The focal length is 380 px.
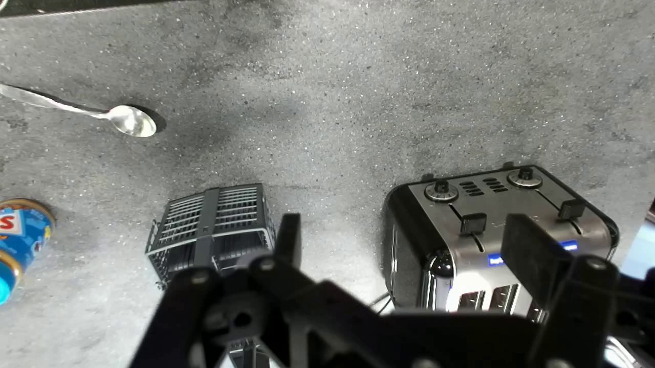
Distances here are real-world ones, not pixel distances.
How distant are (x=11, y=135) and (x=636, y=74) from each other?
89.4 cm

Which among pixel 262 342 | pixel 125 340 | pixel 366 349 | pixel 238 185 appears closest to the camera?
pixel 366 349

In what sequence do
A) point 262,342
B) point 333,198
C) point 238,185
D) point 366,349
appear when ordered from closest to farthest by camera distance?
point 366,349
point 262,342
point 238,185
point 333,198

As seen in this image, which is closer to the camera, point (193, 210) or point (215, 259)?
point (215, 259)

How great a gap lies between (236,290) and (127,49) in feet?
1.420

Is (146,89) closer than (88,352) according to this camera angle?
Yes

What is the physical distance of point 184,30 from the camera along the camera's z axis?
440 millimetres

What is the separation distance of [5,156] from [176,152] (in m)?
0.204

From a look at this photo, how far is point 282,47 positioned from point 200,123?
149 millimetres

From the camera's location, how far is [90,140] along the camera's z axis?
1.593 ft

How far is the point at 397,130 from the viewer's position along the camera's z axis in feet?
1.840

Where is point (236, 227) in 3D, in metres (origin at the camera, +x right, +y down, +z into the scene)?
(-0.117, 0.053, 0.465)

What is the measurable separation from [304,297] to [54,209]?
576mm

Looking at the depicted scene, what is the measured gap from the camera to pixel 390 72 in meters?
0.512

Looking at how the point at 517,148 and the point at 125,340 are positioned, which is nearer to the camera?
the point at 517,148

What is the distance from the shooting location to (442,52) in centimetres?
51.1

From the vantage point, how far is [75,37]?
1.390 feet

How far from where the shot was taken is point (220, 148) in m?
0.525

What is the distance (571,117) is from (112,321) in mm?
857

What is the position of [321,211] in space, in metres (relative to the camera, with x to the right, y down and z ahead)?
(-0.016, 0.043, 0.612)

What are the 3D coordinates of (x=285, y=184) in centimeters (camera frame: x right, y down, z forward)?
(-6.9, 0.0, 57.4)

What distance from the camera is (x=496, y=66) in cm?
53.7

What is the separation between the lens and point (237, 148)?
0.530m
